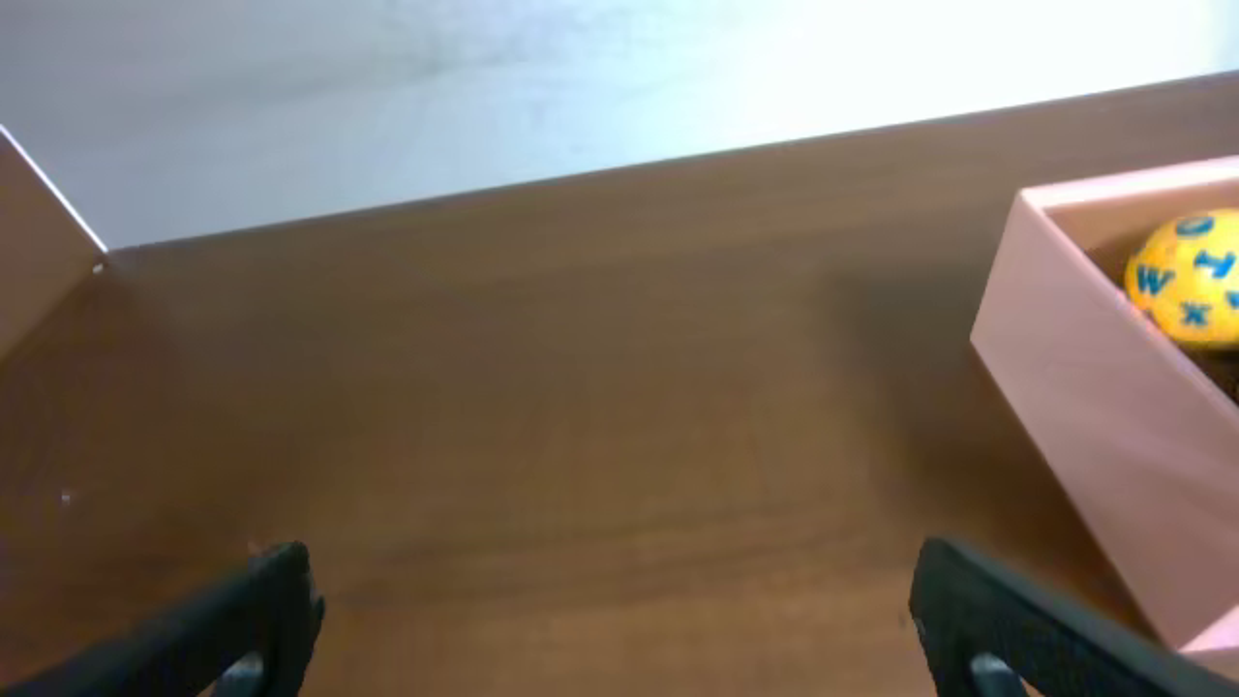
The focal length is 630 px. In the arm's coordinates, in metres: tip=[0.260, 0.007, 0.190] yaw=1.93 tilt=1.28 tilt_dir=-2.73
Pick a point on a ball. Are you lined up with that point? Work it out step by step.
Ball: at (1181, 279)
Going straight down, the gripper lands: below the picture
Error right in the picture ≈ 0.243 m
Error up in the picture ≈ 0.189 m
Picture right, in the arm's axes = (cos(yaw), sin(yaw)) = (cos(1.93), sin(1.93)) = (-0.352, 0.936)
Picture up, in the arm's axes = (-sin(yaw), cos(yaw)) = (-0.936, -0.352)
Move = error right × picture right + error up × picture up = 0.243 × (-0.352, 0.936) + 0.189 × (-0.936, -0.352) = (-0.262, 0.161) m
New position = tip + move = (0.260, 0.007) + (-0.262, 0.161) = (-0.002, 0.168) m
Length of the move = √((-0.262)² + 0.161²) = 0.308 m
Lined up (within 0.02 m)? 0.308 ≥ 0.02, so no
